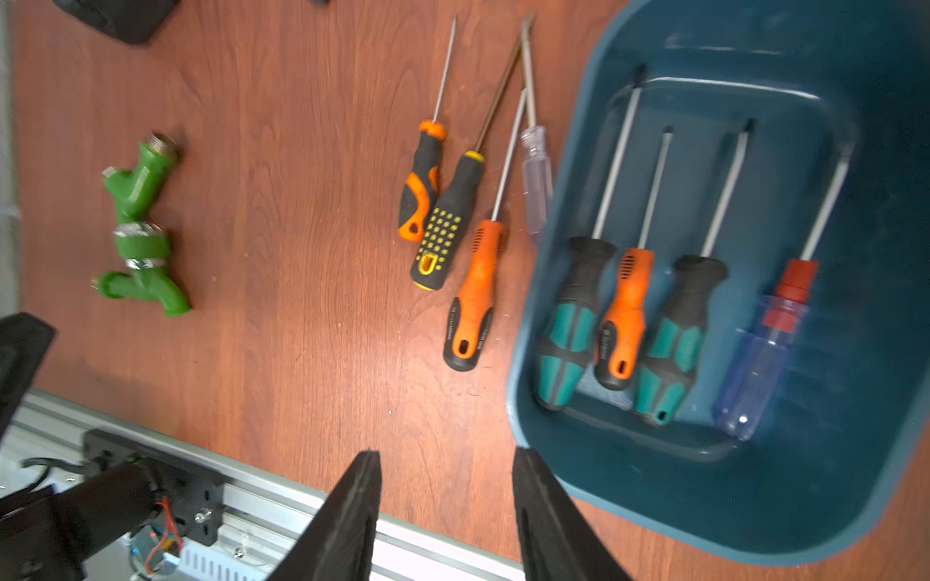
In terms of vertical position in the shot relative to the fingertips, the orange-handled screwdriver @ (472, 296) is further up.
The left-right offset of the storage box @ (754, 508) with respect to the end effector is 6.2 inches to the right.
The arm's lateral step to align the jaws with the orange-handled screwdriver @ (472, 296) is 0.5 inches to the right.
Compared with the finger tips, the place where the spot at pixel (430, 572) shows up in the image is lower.
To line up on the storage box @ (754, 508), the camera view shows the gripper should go down.
